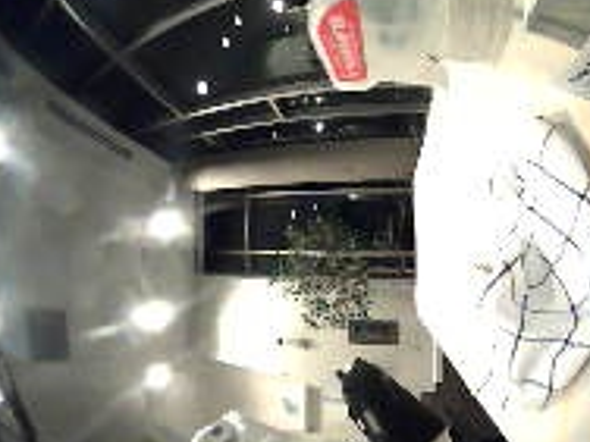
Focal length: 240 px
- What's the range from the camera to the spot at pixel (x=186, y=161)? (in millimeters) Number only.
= 3998
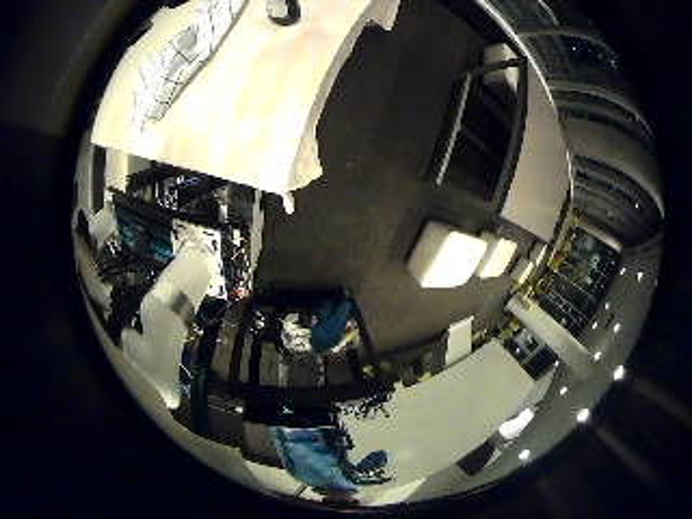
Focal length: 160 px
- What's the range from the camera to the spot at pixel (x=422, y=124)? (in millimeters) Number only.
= 1062
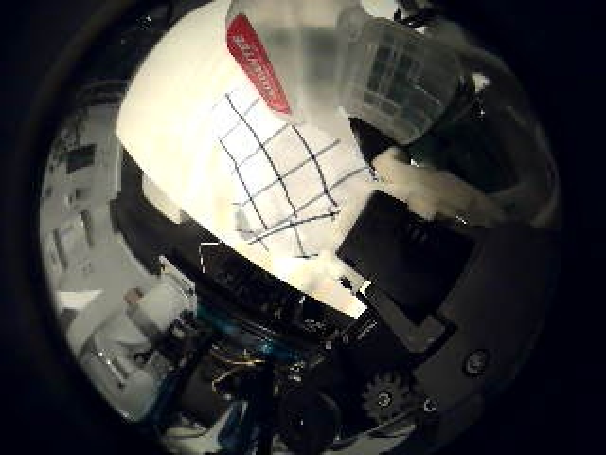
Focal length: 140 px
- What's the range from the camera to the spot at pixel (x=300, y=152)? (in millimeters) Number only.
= 181
